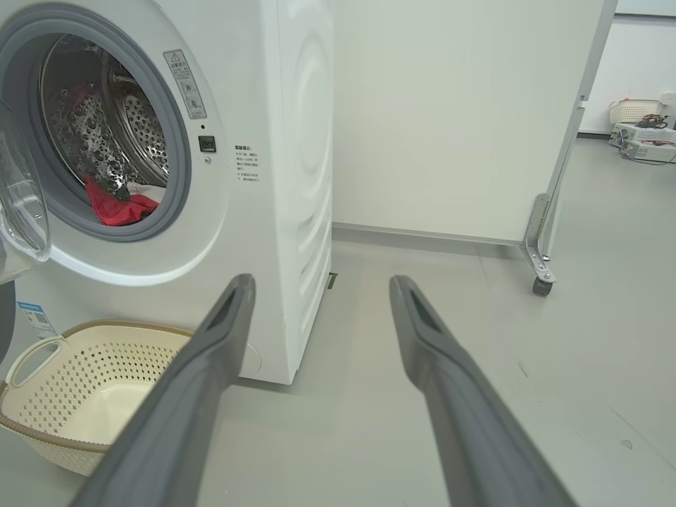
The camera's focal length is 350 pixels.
Query: ok so the spot at (5, 192) and the spot at (320, 226), which one is further away from the camera in this shot
Tell me briefly.
Result: Probably the spot at (320, 226).
Query: camera to the spot at (526, 401) distance pls
Tell me briefly.
Result: The spot at (526, 401) sits about 26.0in away.
Query: Tell me: the spot at (291, 169) or the spot at (105, 408), which is nearer the camera? Tell me briefly.
Result: The spot at (291, 169), I think.
Query: How far away does the spot at (322, 217) sit from the point where this was shot? Tell me briefly.
Result: Maybe 30.5in.
Query: How far off is the spot at (526, 401) from the spot at (105, 408)? Tell me briefly.
Result: About 31.1in, straight-line.
